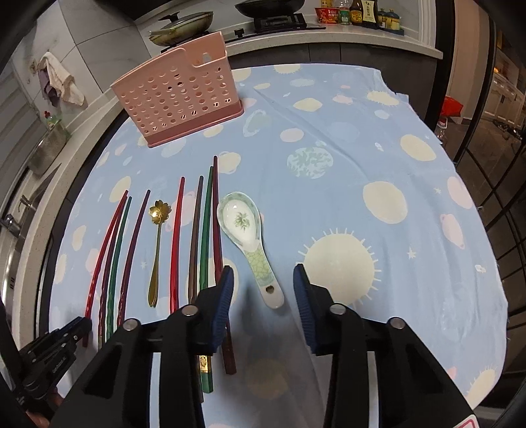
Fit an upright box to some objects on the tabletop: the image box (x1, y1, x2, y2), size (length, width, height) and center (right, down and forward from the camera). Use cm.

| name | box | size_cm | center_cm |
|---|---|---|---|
| white ceramic spoon | [217, 192, 284, 309] | [11.1, 3.6, 2.1] | [-0.9, 2.4, 16.6] |

